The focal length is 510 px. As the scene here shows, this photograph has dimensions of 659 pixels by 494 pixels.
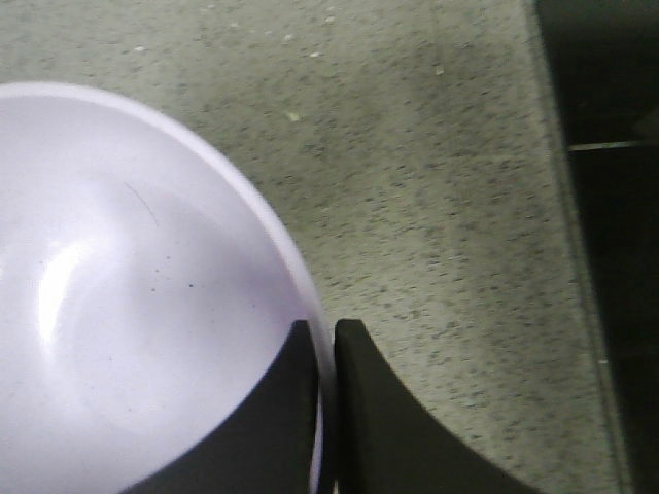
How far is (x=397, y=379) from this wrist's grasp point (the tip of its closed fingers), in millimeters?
33

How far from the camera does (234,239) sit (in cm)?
13.8

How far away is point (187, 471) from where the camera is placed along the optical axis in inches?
2.41

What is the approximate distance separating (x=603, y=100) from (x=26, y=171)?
11.37 inches

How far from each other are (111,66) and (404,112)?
0.591 ft

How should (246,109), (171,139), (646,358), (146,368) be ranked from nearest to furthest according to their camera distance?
1. (171,139)
2. (146,368)
3. (646,358)
4. (246,109)

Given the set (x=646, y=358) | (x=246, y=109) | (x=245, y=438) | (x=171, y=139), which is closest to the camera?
(x=245, y=438)

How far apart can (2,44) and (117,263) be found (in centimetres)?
25.8

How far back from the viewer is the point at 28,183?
0.446ft

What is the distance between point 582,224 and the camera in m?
0.274

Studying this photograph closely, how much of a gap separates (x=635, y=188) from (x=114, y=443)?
0.899ft

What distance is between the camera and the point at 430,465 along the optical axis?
0.209 feet

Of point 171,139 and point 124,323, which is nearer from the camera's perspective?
point 171,139

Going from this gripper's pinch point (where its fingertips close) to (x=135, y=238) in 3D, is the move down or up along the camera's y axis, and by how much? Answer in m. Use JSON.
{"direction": "up", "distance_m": 0.028}

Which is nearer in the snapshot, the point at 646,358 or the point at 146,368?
the point at 146,368

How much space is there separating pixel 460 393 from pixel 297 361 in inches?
7.41

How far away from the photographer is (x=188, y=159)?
4.99 inches

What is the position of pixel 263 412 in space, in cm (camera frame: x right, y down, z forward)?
(-1.0, 2.8, 7.8)

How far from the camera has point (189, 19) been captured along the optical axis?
32.0 cm

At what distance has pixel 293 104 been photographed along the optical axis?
0.301m

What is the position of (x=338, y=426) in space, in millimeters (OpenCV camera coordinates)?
(2, 38, 100)

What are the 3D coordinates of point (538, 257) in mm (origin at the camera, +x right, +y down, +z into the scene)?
(111, 15, 273)

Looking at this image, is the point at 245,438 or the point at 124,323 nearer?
the point at 245,438

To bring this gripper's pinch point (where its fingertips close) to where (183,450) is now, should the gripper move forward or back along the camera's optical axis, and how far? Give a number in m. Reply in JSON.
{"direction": "forward", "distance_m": 0.023}

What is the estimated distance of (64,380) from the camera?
14.9 cm

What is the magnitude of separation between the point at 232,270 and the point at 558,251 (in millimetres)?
199

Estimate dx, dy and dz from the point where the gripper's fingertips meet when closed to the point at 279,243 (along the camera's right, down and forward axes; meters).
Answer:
(-0.012, -0.027, 0.001)
